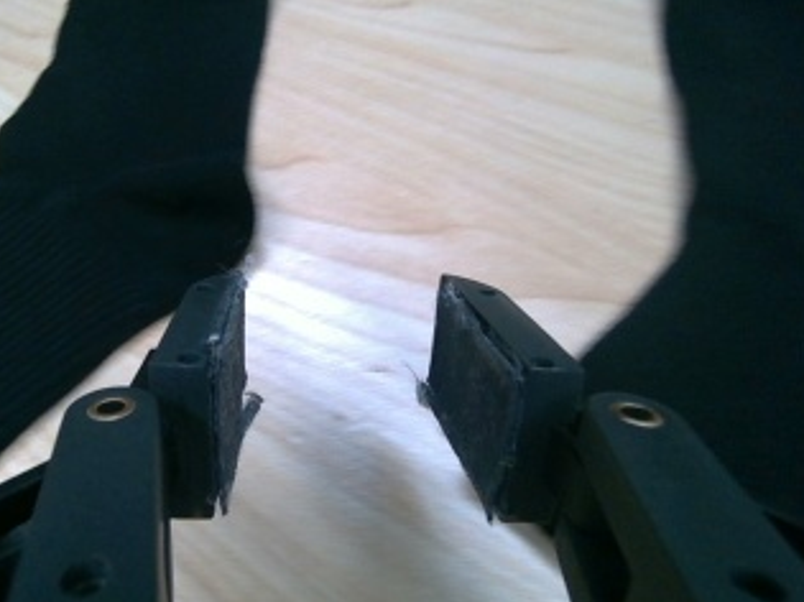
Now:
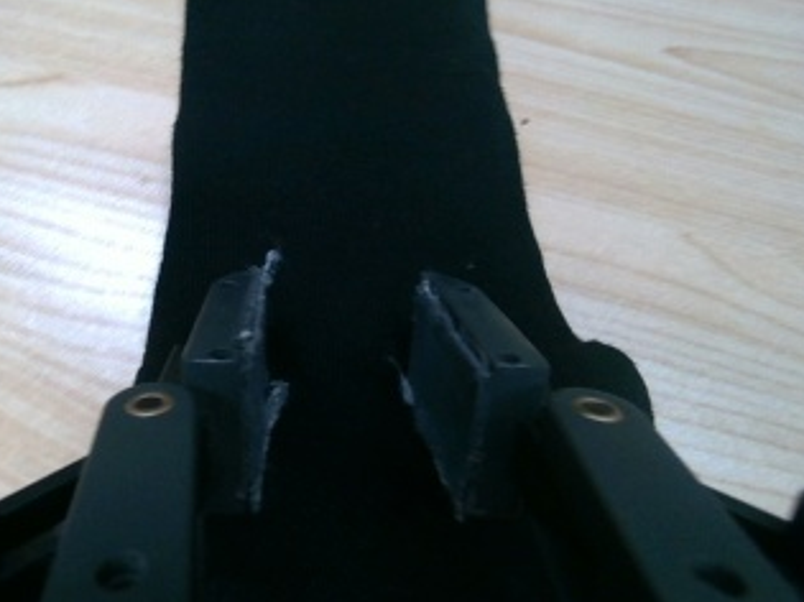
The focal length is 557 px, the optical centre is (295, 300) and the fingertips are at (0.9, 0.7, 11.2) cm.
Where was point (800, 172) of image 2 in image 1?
out of view
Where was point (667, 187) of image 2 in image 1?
out of view
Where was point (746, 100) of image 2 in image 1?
out of view
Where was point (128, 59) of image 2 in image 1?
[615, 46]
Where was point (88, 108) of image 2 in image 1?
[591, 73]
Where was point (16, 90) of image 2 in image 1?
[537, 55]
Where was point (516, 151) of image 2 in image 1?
out of view
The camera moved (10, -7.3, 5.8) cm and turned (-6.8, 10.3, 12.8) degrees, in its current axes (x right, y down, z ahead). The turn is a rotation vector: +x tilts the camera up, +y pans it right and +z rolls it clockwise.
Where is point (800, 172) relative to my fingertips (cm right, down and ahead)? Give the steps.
Same point in image 1: out of view, so can't triangulate
Depth by eye ≈ 13.5 cm
Right of the camera ≈ 12.4 cm
Down from the camera ≈ -3.1 cm
From the fingertips = (right, down, depth) − fingertips = (12.4, -3.1, 13.5) − (0.9, 0.7, 11.2) = (11.5, -3.8, 2.3) cm
Between the fingers? no
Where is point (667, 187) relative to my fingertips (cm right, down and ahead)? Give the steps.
Same point in image 1: out of view, so can't triangulate
Depth by eye ≈ 13.2 cm
Right of the camera = (x − centre x) × depth ÷ focal length = (667 − 295) × 13.2 ÷ 557 = 8.8 cm
Down from the camera = (y − centre y) × depth ÷ focal length = (187 − 300) × 13.2 ÷ 557 = -2.7 cm
From the fingertips = (right, down, depth) − fingertips = (8.8, -2.7, 13.2) − (0.9, 0.7, 11.2) = (7.9, -3.4, 2.0) cm
Between the fingers? no
